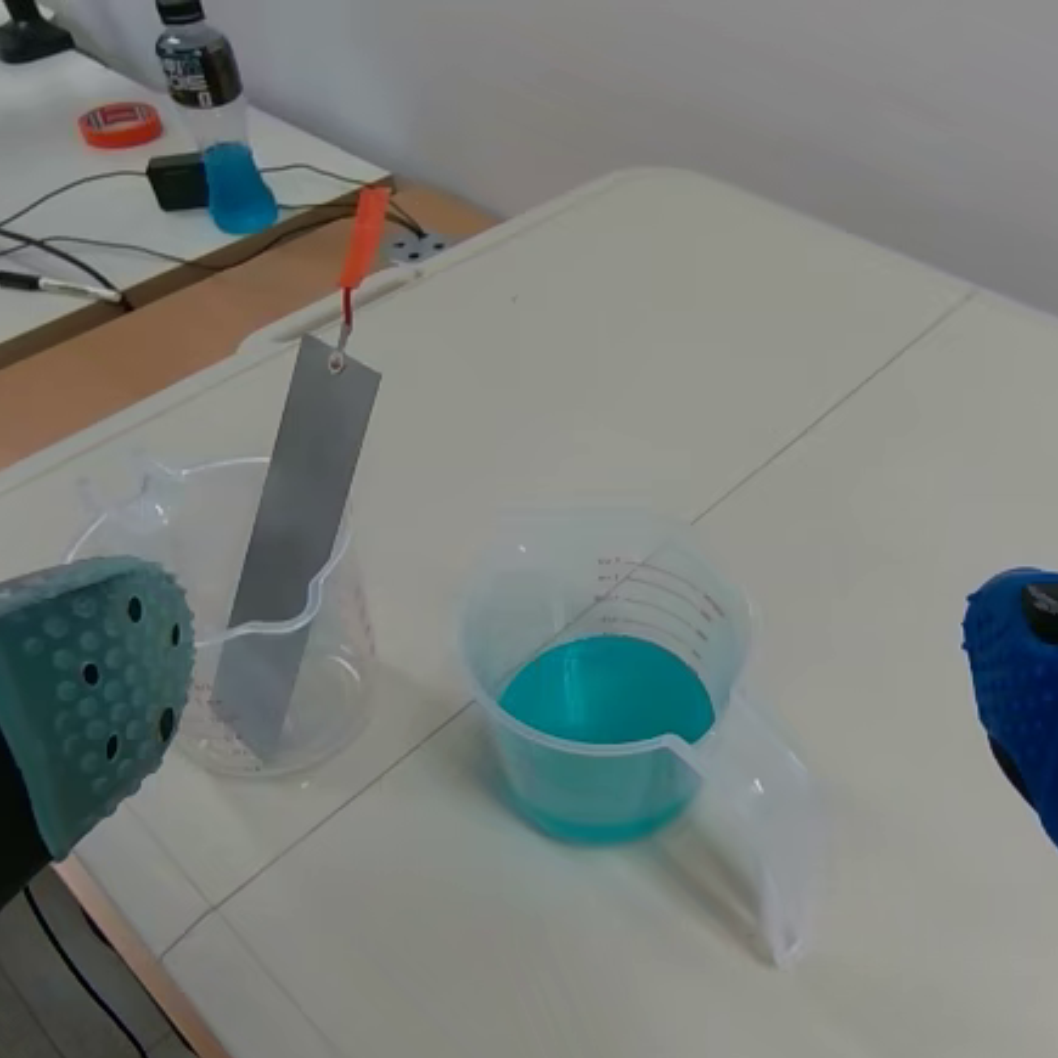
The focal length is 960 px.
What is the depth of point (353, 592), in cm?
34.5
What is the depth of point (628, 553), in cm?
34.0
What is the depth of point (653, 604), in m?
0.35
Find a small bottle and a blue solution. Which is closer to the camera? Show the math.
Small bottle: at (195, 54), depth ≈ 87.1 cm
Blue solution: at (244, 205), depth ≈ 99.3 cm
Comparison: 87.1 < 99.3
Closer to the camera: small bottle
